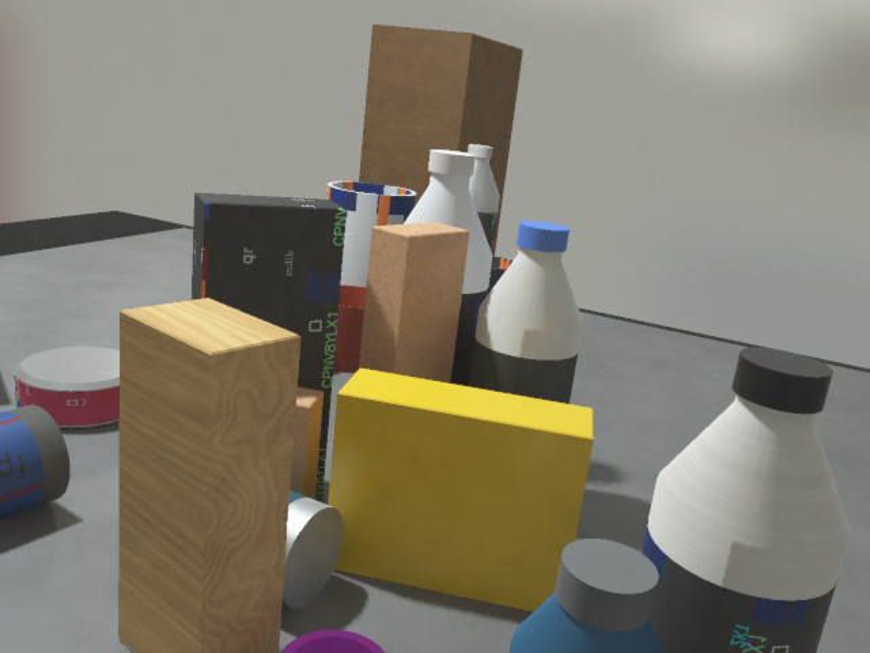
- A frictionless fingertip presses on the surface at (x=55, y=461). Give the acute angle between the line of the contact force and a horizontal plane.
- 14°.
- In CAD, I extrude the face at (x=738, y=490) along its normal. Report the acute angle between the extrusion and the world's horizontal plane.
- 30°.
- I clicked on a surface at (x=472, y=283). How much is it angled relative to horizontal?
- 90°.
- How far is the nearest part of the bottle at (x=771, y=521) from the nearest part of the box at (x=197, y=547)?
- 5.6 in.
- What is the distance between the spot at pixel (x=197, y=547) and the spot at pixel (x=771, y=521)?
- 8.1 in.
